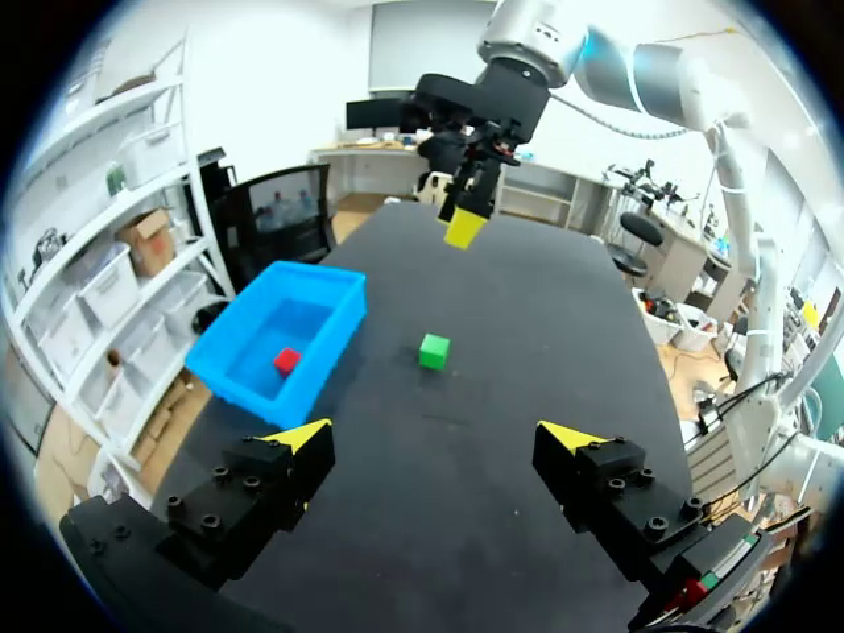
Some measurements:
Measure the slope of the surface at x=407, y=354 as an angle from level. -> 0°
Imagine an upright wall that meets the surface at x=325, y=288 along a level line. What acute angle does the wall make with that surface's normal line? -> 90°
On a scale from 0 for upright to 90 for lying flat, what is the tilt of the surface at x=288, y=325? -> 88°
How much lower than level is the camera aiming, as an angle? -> 41°
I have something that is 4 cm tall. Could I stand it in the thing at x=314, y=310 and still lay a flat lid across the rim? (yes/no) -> Yes
